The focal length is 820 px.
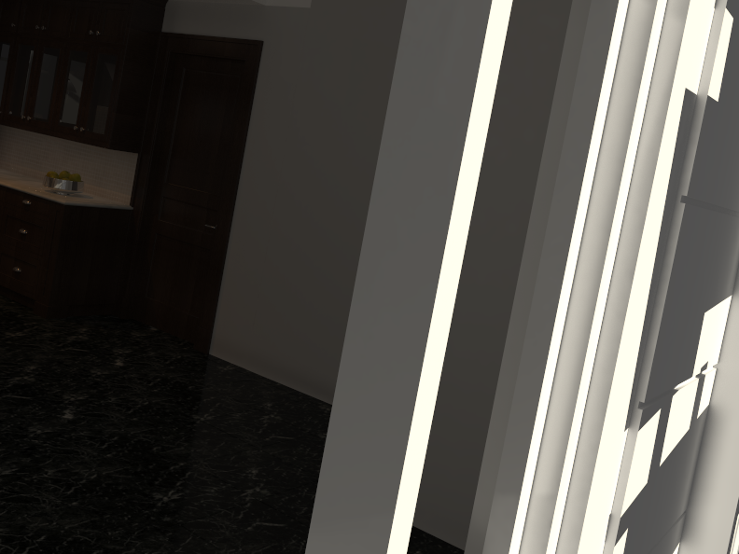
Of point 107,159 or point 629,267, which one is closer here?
point 629,267

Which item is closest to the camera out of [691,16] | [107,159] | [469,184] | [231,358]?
[469,184]

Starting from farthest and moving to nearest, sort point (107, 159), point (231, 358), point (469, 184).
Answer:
1. point (107, 159)
2. point (231, 358)
3. point (469, 184)

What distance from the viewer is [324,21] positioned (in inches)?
218

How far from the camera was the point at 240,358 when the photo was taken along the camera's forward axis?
6.01 meters

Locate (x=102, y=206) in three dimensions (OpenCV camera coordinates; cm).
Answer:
(-209, -55, 647)

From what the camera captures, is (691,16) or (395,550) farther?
(691,16)

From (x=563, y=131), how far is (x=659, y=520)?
4.38 feet

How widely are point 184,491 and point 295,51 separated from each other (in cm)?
317

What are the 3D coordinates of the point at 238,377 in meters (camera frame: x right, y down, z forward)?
(-0.90, 0.68, 5.74)

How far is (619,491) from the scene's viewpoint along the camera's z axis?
7.04ft

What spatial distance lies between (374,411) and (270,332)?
4.56 metres

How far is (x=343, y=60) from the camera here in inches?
214

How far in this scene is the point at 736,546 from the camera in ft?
10.5

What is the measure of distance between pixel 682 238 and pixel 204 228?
15.6 ft

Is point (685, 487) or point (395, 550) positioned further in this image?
point (685, 487)

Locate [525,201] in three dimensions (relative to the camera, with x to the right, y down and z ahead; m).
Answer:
(0.68, -0.33, 3.54)

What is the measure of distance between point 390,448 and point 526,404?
0.68 meters

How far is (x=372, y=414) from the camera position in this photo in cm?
133

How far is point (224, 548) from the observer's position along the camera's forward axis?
338 centimetres

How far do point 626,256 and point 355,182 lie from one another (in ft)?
11.8

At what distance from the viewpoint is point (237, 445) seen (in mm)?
4496

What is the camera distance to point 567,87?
196cm
